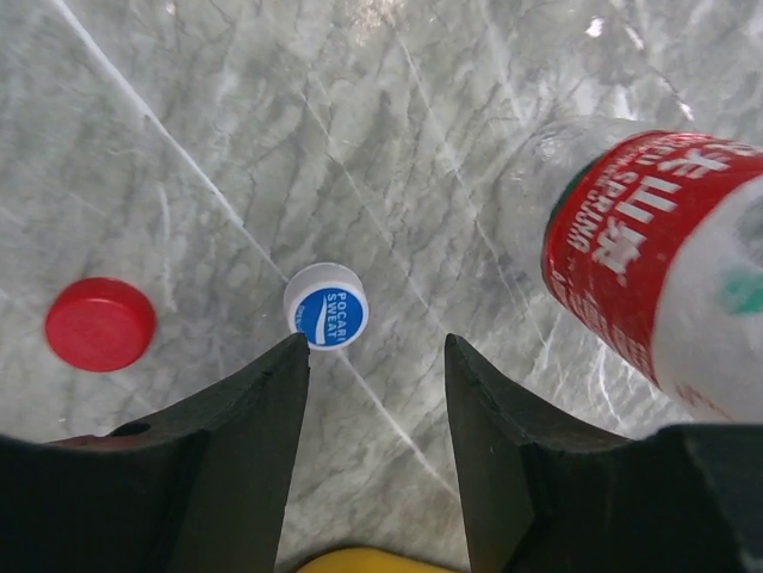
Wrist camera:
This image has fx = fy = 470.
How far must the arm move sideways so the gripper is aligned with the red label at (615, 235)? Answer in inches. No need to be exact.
Something like 2 inches to the right.

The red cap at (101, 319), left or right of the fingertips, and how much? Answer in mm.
About 88 millimetres to the left, I think.

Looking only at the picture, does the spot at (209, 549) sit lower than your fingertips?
Yes.

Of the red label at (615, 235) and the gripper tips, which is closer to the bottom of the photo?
The gripper tips are closer to the bottom edge than the red label at (615, 235).

